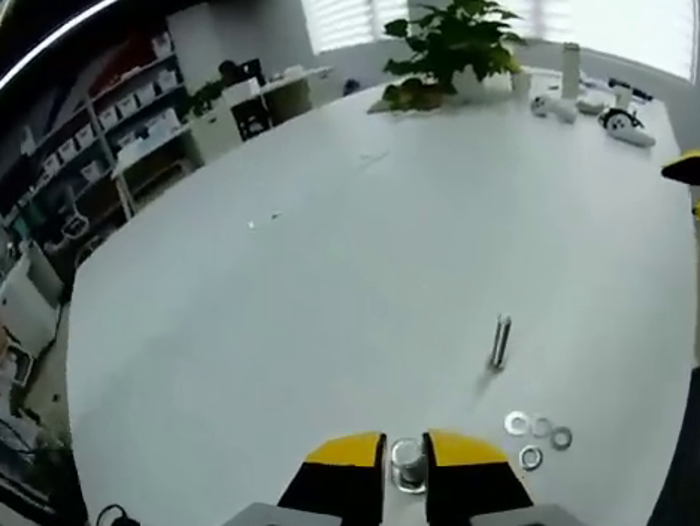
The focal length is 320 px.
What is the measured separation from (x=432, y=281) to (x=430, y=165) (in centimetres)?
29.5

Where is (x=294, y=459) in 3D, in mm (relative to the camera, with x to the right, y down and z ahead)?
(-51, 156, 218)

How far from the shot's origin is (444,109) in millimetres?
817

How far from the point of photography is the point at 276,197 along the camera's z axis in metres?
0.576

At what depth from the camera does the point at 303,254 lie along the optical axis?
1.369 ft

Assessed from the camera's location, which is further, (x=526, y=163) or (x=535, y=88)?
(x=535, y=88)

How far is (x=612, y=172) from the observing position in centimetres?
42.3

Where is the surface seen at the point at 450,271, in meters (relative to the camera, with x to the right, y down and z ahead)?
(0.108, 0.008, 0.332)

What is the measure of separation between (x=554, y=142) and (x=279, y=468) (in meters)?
0.737

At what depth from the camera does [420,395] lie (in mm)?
236

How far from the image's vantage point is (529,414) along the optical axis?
0.639ft

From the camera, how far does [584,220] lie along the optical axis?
342 mm

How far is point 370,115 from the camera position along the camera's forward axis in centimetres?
88.1

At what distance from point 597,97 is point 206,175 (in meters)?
1.386

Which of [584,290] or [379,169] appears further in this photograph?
[379,169]

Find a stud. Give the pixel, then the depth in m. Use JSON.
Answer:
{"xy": [409, 462], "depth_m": 0.141}

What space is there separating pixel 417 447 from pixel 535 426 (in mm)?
114
